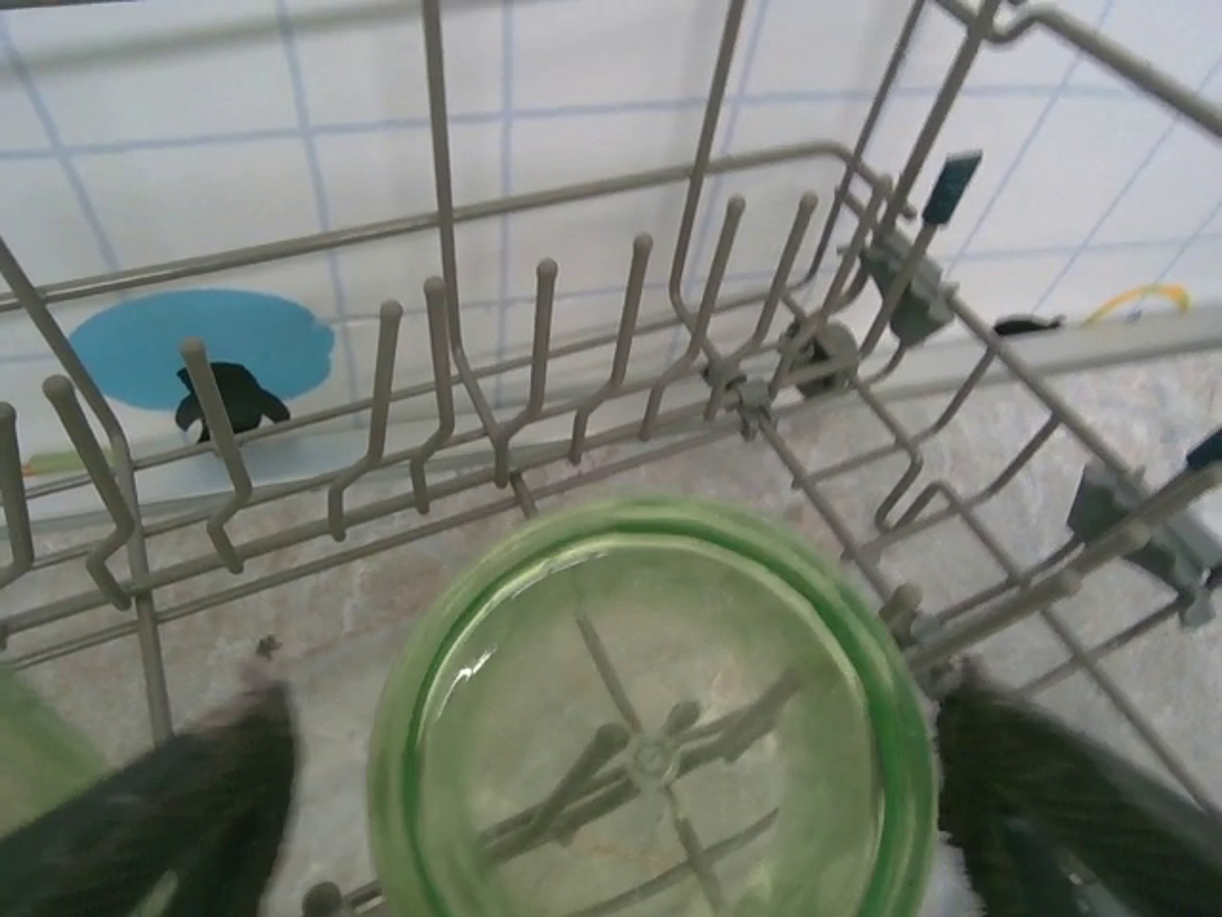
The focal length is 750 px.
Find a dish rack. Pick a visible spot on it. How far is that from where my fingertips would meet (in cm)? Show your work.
Where the fingertips would meet: pixel (619, 720), depth ~ 9.6 cm
Dish rack: pixel (1138, 524), depth ~ 19.2 cm
Forward = object depth - fingertip depth = 19.2 - 9.6 = 9.6 cm
Right of the fingertips ~ 13.6 cm
Down from the fingertips ~ -1.7 cm
Total distance = sqrt(forward**2 + right**2 + down**2) = sqrt(9.6**2 + 13.6**2 + (-1.7)**2) = 16.7 cm
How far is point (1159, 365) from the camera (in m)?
0.37
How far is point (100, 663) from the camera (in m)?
0.23
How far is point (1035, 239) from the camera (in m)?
0.35
